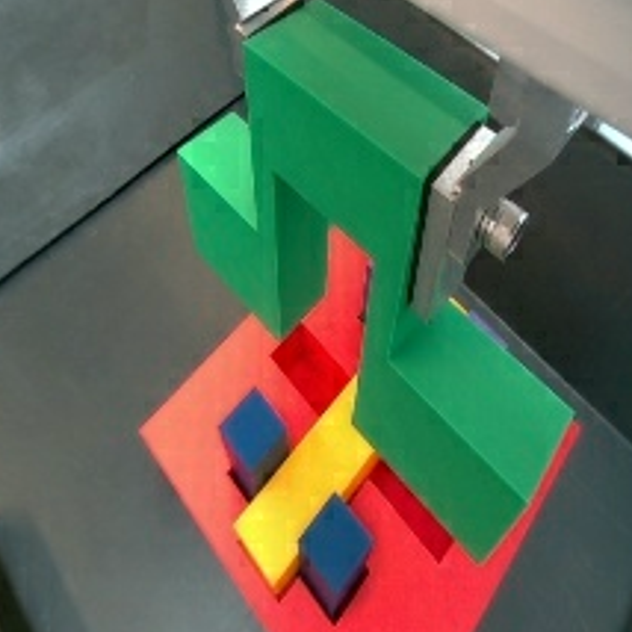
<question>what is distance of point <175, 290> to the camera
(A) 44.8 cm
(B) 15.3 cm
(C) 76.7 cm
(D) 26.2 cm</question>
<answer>A</answer>
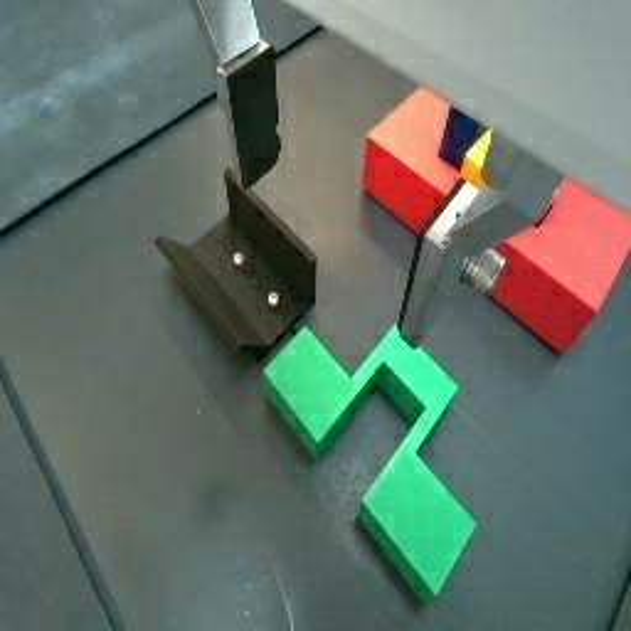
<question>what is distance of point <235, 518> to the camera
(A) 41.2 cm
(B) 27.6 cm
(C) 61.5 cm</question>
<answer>B</answer>
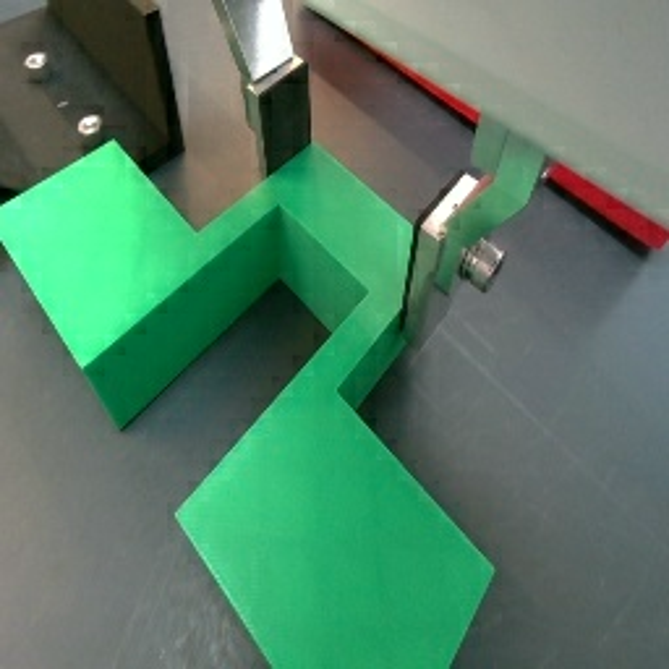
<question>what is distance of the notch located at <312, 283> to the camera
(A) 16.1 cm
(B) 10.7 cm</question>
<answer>A</answer>
